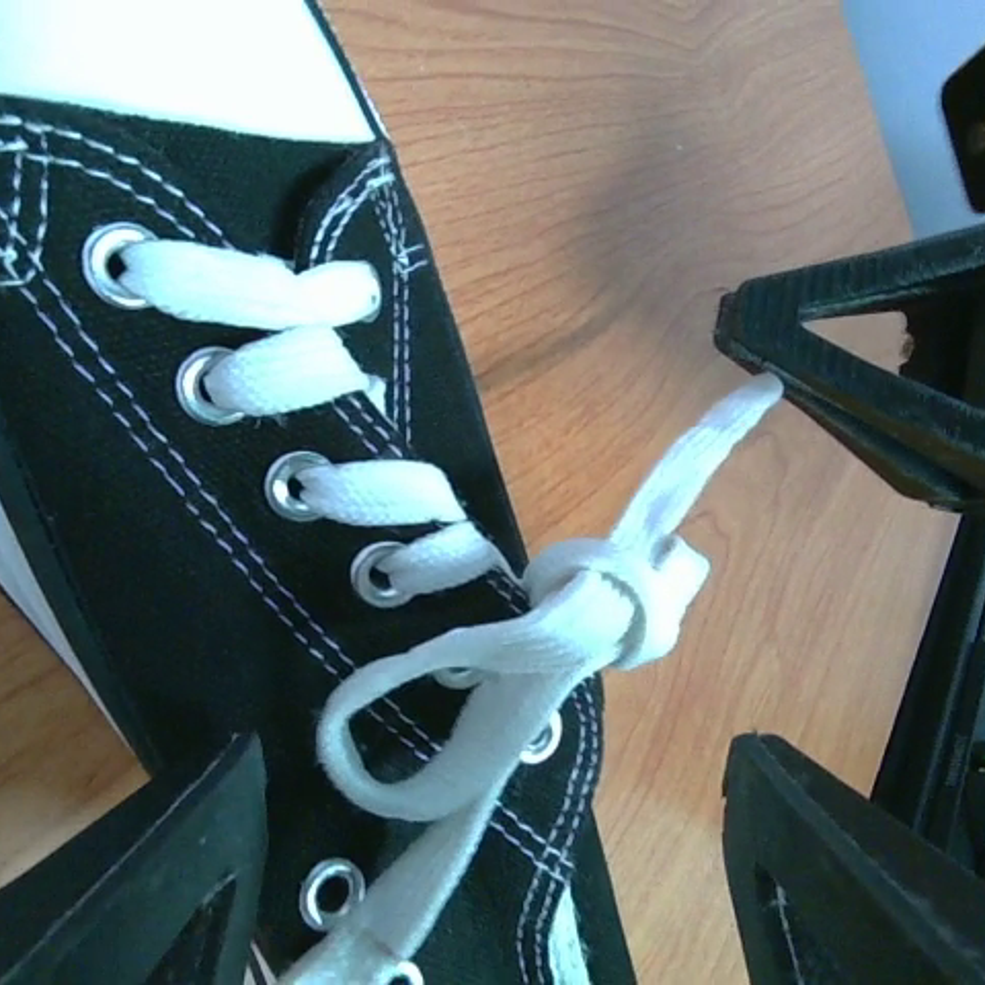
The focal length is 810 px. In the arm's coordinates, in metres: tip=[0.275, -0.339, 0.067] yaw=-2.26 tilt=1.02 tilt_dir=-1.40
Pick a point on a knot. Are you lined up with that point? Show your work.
Knot: pixel (633, 596)
Where the gripper would land if it went straight down: (406, 778)
Error right in the image ≈ 0.025 m
Error up in the image ≈ 0.025 m
Image right, in the arm's axes = (cos(yaw), sin(yaw)) = (cos(-2.26), sin(-2.26)) = (-0.636, -0.772)
Image up, in the arm's axes = (-sin(yaw), cos(yaw)) = (0.772, -0.636)
Move = error right × image right + error up × image up = 0.025 × (-0.636, -0.772) + 0.025 × (0.772, -0.636) = (0.003, -0.035) m
Goal = tip + move = (0.275, -0.339) + (0.003, -0.035) = (0.278, -0.374) m
Distance to move = √(0.003² + (-0.035)²) = 0.035 m
Lined up (within 0.02 m)? 0.035 ≥ 0.02, so no
